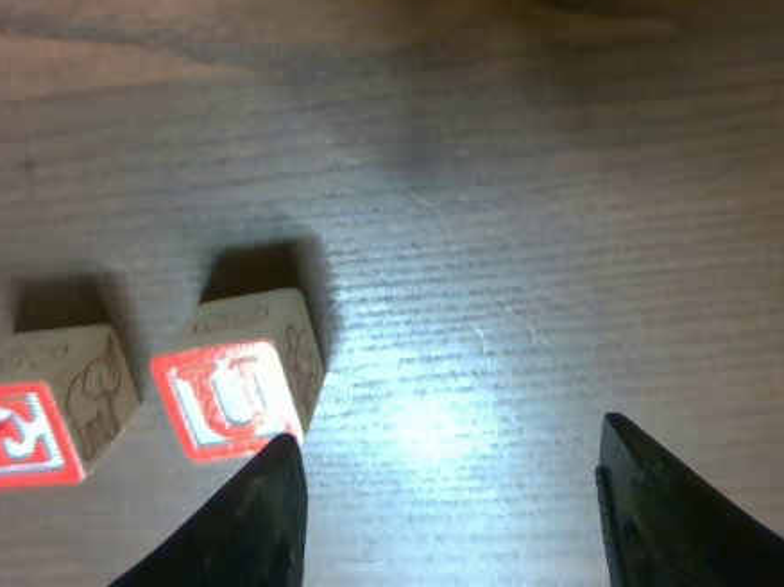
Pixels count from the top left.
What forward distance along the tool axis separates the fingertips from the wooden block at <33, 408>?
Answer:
3.7 centimeters.
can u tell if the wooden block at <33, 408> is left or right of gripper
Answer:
Left.
